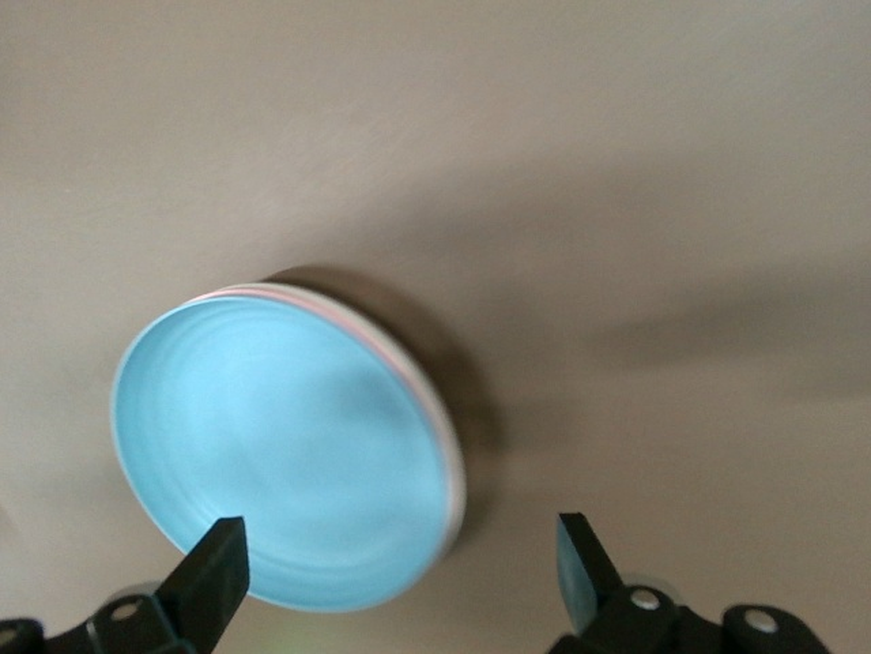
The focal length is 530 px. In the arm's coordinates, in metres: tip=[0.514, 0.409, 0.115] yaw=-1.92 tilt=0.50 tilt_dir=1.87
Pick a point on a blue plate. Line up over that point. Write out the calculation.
Blue plate: at (267, 408)
Spot straight below the gripper: (506, 364)
Offset right in the image ≈ -0.129 m
Offset up in the image ≈ -0.037 m
Image right, in the arm's axes = (cos(yaw), sin(yaw)) = (cos(-1.92), sin(-1.92)) = (-0.342, -0.940)
Image up, in the arm's axes = (-sin(yaw), cos(yaw)) = (0.940, -0.342)
Move = offset right * image right + offset up * image up = -0.129 * (-0.342, -0.940) + (-0.037) * (0.940, -0.342) = (0.009, 0.134) m
Target = tip + move = (0.514, 0.409) + (0.009, 0.134) = (0.523, 0.543) m
Distance to move = sqrt(0.009^2 + 0.134^2) = 0.134 m
Lined up to begin with (within 0.02 m)? 0.134 >= 0.02, so no
